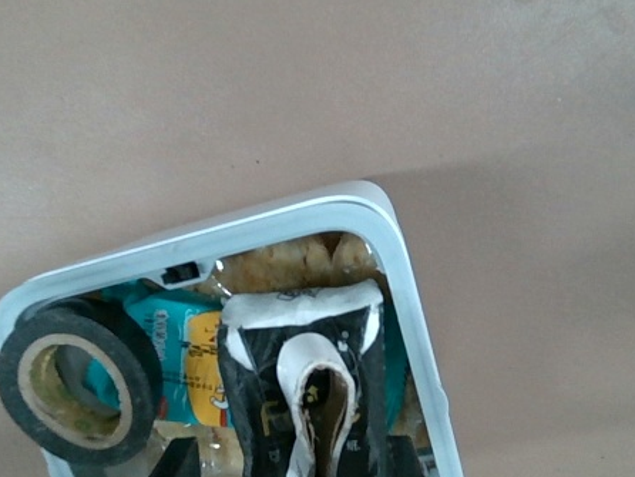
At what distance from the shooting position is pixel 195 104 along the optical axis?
11.37 inches

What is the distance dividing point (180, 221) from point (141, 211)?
22 mm

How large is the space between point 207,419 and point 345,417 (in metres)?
0.062

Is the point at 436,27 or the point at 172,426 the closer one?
the point at 172,426

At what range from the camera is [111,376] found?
7.14 inches

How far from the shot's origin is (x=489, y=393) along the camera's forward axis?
298 mm

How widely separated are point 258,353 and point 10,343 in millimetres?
85

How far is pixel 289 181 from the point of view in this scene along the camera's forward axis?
0.290m

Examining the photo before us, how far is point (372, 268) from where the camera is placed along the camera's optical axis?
187 millimetres

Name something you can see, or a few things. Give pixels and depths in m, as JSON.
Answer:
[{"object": "black tape roll", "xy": [79, 382], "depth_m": 0.196}, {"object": "crumpled dark wrapper", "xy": [258, 409], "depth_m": 0.165}]

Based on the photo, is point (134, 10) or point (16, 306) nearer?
point (16, 306)

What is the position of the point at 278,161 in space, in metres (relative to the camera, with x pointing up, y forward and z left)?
(0.040, 0.289, 0.020)

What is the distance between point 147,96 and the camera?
0.291 metres

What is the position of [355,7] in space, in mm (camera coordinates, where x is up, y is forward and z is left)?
(111, 270, -18)

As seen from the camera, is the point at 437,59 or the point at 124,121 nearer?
the point at 437,59

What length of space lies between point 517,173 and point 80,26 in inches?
9.26

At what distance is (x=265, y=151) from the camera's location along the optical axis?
288 mm

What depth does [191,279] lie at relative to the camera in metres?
0.187
